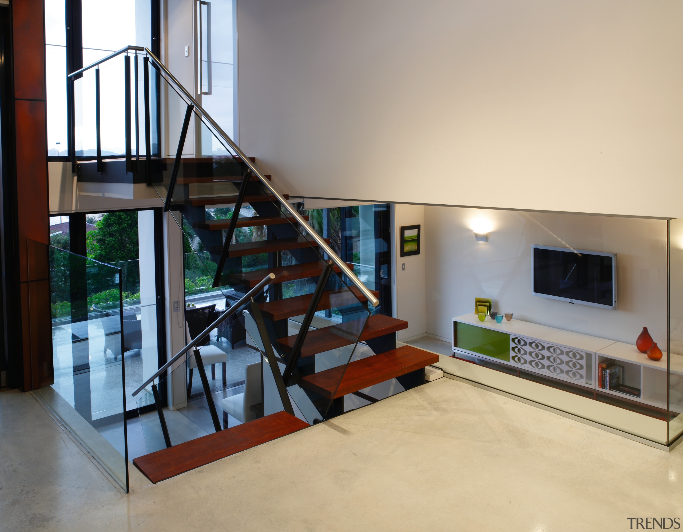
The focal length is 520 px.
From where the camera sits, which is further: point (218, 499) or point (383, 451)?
point (383, 451)

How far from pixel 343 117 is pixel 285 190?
1.09 m

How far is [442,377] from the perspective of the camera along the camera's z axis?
4.19m

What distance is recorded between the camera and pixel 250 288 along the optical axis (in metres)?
3.87

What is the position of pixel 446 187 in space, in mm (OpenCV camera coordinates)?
(789, -592, 3943)

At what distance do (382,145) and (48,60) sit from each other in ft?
12.6

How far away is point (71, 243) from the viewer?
598cm

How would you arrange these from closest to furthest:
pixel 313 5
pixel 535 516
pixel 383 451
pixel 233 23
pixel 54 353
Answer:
pixel 535 516 → pixel 383 451 → pixel 54 353 → pixel 313 5 → pixel 233 23

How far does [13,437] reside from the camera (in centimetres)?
326

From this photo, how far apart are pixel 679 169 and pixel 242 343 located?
279 cm

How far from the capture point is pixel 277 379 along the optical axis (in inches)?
140

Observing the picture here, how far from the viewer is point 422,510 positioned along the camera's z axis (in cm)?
248

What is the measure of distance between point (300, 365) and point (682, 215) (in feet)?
7.78

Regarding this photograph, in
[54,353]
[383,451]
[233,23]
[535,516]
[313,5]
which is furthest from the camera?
[233,23]

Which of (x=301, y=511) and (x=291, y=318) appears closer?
(x=301, y=511)

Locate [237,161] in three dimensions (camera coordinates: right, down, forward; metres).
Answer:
(-0.81, -0.82, 4.11)

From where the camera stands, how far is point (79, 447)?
313cm

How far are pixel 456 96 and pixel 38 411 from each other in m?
3.68

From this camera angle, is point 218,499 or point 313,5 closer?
point 218,499

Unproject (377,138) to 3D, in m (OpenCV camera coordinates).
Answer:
(0.31, -1.08, 4.44)

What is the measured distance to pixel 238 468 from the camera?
2865mm

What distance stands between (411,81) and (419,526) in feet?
10.3

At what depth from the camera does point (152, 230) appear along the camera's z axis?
6.64m
